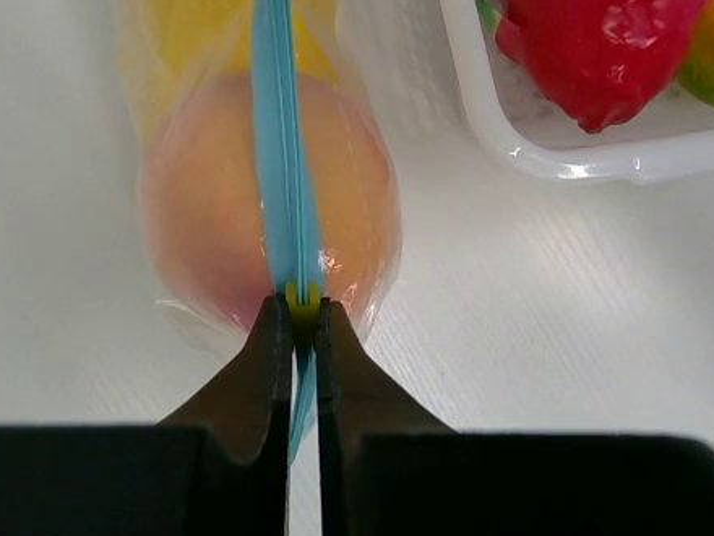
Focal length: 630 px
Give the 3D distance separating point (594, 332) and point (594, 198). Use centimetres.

It comes to 7.4 centimetres.

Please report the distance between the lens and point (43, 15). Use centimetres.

Roughly 30.8 centimetres from the viewpoint.

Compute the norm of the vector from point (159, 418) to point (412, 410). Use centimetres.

About 25.4 centimetres apart.

